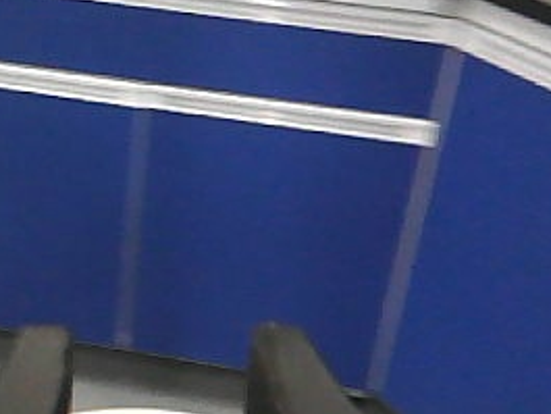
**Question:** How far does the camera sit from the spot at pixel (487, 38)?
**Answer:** Somewhere near 1.25 m.

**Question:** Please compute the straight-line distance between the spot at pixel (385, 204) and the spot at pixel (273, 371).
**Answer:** roughly 1.33 m

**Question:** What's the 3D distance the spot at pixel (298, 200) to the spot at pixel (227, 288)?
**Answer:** Estimated: 0.19 m.

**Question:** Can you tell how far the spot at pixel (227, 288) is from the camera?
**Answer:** Estimated at 1.53 m.

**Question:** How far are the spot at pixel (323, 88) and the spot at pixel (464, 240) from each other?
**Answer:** roughly 0.27 m

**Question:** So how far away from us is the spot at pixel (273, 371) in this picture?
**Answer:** 0.10 m from the camera.

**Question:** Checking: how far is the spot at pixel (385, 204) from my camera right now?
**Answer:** 1.42 m.

